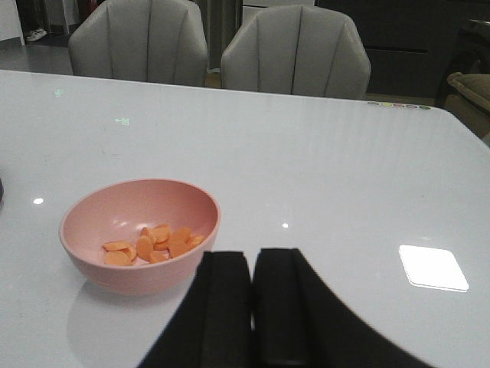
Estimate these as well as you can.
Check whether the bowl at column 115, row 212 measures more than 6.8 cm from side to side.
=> yes
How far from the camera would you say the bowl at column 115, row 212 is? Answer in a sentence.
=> Relative to the camera, the bowl at column 115, row 212 sits at a depth of 37.6 cm.
